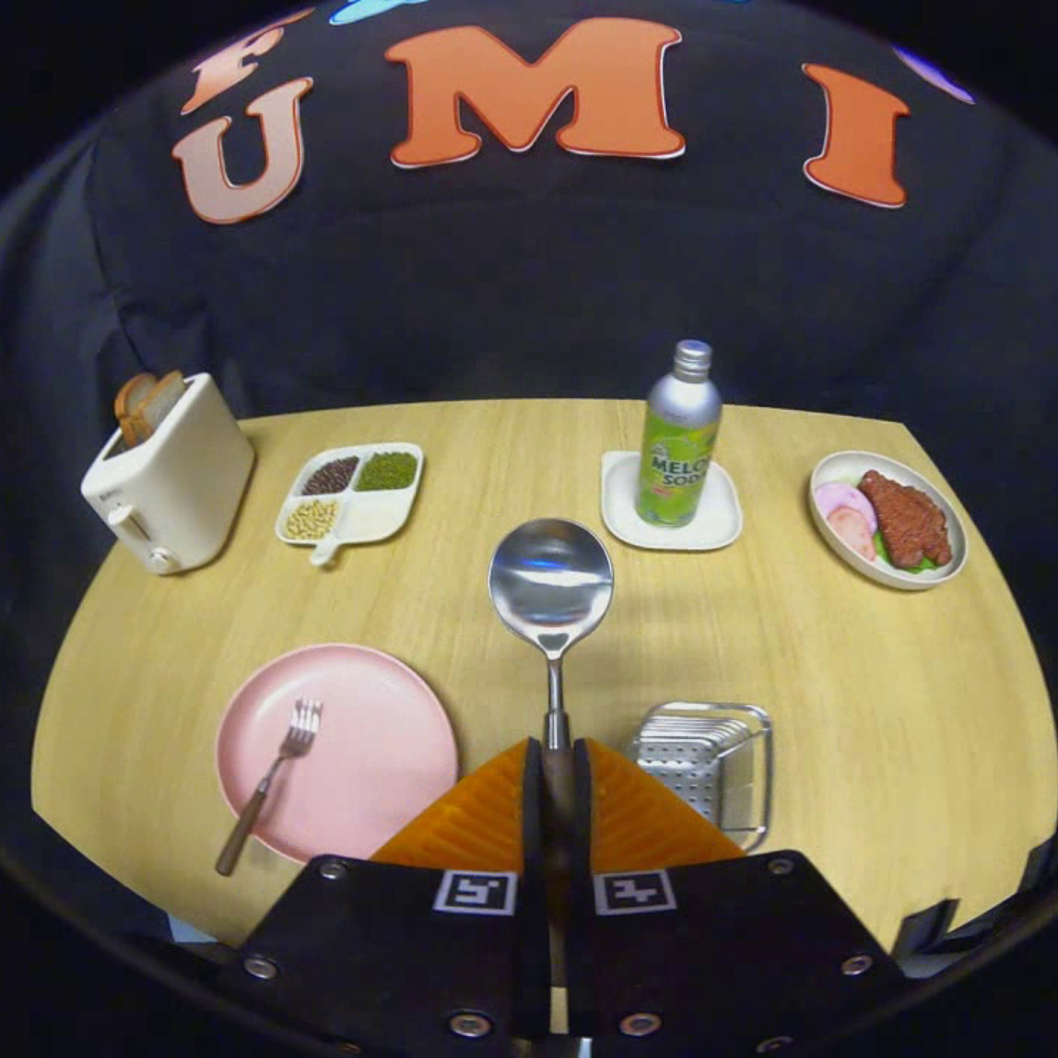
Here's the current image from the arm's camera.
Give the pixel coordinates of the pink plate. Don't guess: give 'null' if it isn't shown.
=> (x=369, y=764)
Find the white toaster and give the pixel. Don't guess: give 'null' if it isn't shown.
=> (x=172, y=478)
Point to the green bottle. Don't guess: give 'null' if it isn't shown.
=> (x=679, y=437)
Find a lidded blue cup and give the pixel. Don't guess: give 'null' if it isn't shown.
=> null
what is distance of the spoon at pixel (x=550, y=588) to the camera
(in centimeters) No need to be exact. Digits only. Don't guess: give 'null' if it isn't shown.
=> 15
